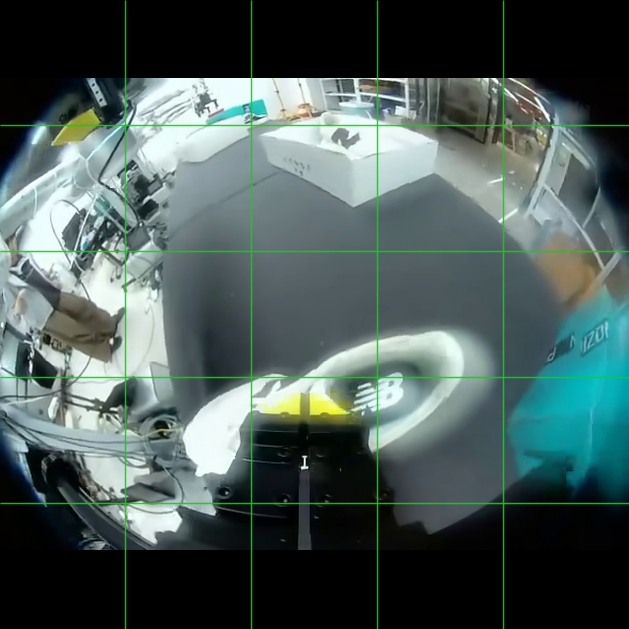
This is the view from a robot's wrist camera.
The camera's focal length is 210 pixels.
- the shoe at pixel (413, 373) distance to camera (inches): 6.7
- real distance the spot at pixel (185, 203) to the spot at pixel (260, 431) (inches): 27.6
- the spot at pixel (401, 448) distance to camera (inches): 7.1
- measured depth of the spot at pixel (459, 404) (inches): 7.2
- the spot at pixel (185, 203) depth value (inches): 20.0
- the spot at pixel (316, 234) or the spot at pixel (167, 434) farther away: spot at pixel (167, 434)
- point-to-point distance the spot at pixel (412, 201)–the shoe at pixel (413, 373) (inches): 13.1
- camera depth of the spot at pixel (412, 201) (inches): 12.7
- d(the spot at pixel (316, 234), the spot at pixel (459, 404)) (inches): 12.8
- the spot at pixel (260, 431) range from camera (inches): 3.0
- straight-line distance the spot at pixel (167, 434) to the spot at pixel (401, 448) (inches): 42.2
